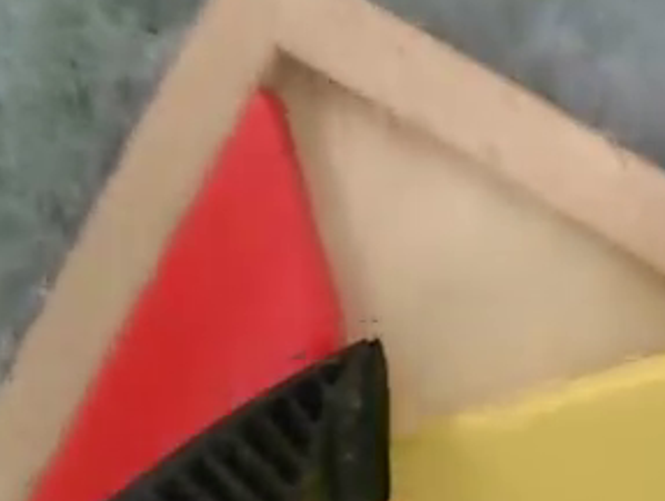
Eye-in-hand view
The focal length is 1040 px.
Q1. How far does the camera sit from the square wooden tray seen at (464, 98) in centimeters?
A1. 12.2

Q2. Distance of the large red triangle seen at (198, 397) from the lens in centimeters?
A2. 12.9

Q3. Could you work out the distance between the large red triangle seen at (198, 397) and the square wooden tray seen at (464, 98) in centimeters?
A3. 4.8

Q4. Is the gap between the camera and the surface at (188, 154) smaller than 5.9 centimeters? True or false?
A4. false

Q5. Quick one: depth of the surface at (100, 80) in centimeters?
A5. 13.3

